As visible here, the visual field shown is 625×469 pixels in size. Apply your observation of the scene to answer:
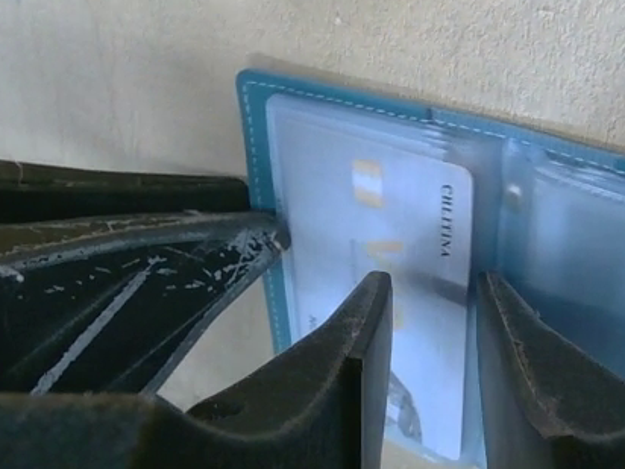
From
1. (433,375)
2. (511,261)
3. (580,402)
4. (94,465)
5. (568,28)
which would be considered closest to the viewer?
(94,465)

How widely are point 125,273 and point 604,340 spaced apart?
4.25 inches

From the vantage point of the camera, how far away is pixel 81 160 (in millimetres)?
264

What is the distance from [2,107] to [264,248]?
169 mm

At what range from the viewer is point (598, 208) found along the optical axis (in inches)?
4.77

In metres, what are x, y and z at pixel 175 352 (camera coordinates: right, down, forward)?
(-0.033, 0.029, 0.173)

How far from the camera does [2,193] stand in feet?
0.555

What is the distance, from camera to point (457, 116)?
138mm

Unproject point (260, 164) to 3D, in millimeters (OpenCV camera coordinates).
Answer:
(-13, -19, 186)

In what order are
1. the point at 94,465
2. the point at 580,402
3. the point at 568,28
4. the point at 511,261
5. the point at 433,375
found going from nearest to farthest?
the point at 94,465 < the point at 580,402 < the point at 568,28 < the point at 511,261 < the point at 433,375

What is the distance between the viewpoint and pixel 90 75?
0.767 ft

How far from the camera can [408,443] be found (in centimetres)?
18.7

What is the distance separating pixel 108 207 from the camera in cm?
18.1

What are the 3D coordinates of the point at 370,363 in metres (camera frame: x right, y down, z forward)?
(0.009, 0.020, 0.104)

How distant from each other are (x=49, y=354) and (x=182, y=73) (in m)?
0.086

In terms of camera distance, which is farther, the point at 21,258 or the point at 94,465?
the point at 21,258

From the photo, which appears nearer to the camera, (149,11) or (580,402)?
(580,402)

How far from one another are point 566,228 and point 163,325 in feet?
0.329

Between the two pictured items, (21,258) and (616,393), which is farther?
(21,258)

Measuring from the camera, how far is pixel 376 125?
0.151 m

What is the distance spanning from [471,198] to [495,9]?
0.039 m

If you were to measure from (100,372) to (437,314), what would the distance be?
81 mm

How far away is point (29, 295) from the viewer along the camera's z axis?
0.153m
